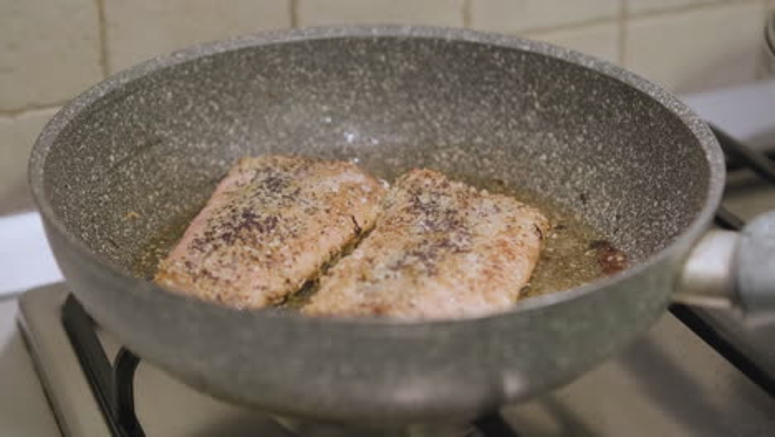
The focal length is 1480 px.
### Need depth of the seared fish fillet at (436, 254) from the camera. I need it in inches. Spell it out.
twenty-three inches

